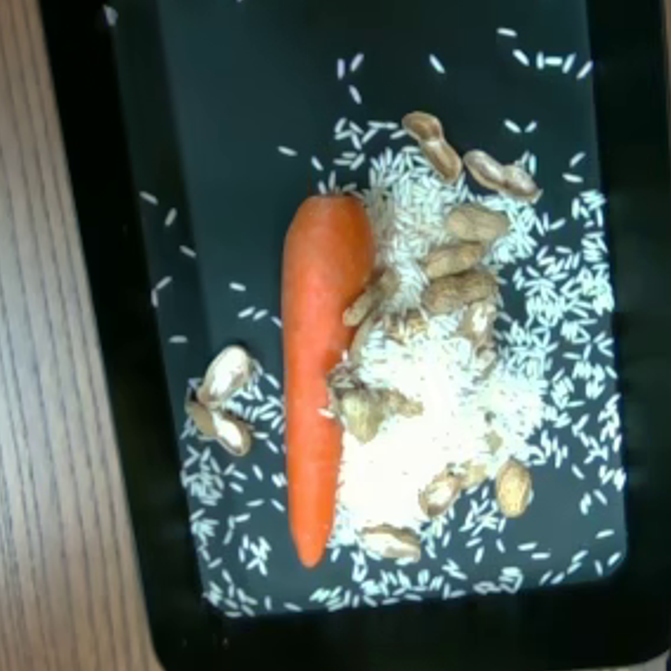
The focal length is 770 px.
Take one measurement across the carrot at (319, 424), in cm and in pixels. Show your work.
Real size ~ 13.7 cm
Edges: (312, 566), (331, 198)
Size in pixels = sqrt((331 - 312)**2 + (566 - 198)**2) = 368 px
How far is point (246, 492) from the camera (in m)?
0.297
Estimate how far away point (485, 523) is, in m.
0.294
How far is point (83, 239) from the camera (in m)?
0.279
